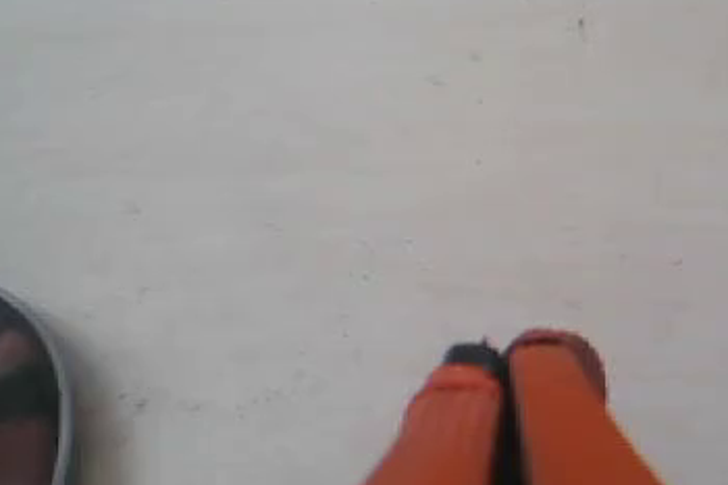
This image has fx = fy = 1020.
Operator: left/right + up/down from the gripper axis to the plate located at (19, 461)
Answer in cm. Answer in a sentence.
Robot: To line the gripper up with the plate located at (19, 461) in its own frame, it should move 17.1 centimeters to the left and 15.9 centimeters down.
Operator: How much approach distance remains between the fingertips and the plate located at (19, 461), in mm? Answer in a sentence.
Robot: For the fingertips to be even with the plate located at (19, 461), the arm must advance 204 millimeters.
